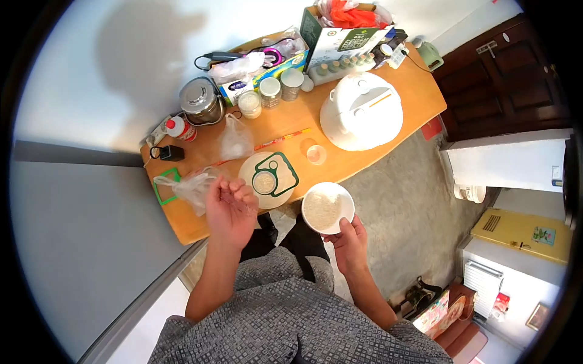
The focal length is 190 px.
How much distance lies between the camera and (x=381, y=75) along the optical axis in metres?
0.781

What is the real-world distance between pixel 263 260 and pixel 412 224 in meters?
1.637

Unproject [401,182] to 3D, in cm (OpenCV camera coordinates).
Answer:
(98.0, -0.7, 152.2)

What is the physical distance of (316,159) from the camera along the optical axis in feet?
2.490

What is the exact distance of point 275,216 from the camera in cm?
139.3

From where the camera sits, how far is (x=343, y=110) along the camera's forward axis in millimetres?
512

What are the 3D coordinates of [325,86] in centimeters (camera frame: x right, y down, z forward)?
(13.7, -42.6, 73.6)

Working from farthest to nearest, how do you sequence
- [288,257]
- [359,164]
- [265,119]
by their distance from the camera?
[359,164], [265,119], [288,257]

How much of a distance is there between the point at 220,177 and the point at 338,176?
489mm

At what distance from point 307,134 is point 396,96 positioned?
38.7cm

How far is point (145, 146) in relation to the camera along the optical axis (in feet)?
2.126

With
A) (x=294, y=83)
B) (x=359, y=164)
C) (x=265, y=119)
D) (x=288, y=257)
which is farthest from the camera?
(x=359, y=164)

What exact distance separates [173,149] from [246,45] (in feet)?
1.509

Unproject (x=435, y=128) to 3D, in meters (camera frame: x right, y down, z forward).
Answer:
(1.594, -0.616, 1.599)

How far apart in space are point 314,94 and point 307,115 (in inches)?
4.04

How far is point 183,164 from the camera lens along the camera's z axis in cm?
71.0

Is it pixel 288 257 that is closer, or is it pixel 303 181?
pixel 288 257

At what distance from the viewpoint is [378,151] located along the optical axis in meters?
0.813

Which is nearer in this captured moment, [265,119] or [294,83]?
[294,83]

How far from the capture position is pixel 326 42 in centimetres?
50.5

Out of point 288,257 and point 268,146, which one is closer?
point 288,257

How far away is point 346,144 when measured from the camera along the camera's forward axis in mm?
627

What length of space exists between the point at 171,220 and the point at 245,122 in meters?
0.541
